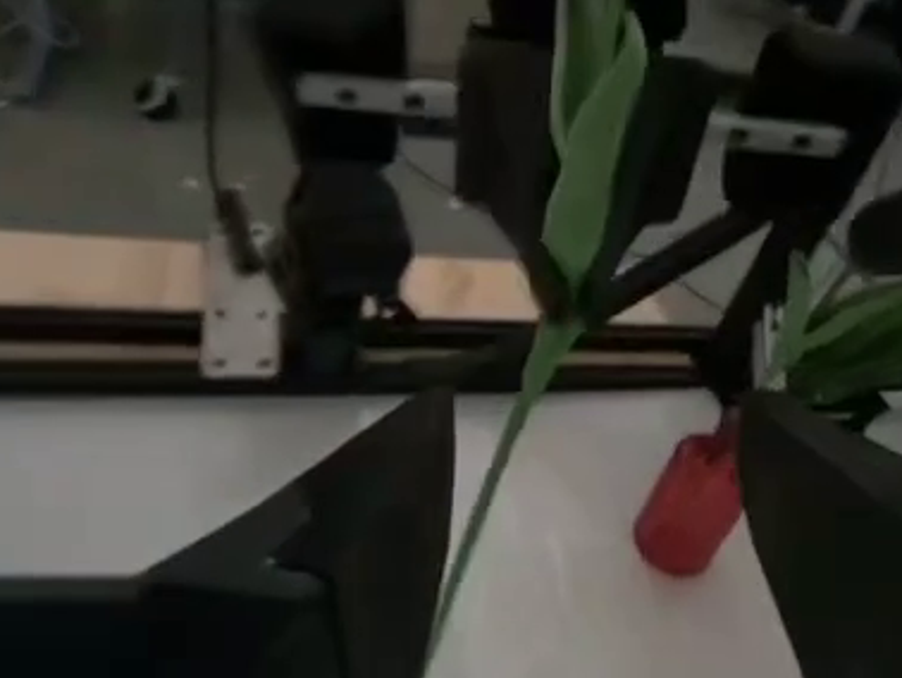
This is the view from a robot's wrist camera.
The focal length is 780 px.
Quick sanity check: is the red vase at (688, 507) closer than 20 centimetres to the end effector tips? Answer: No.
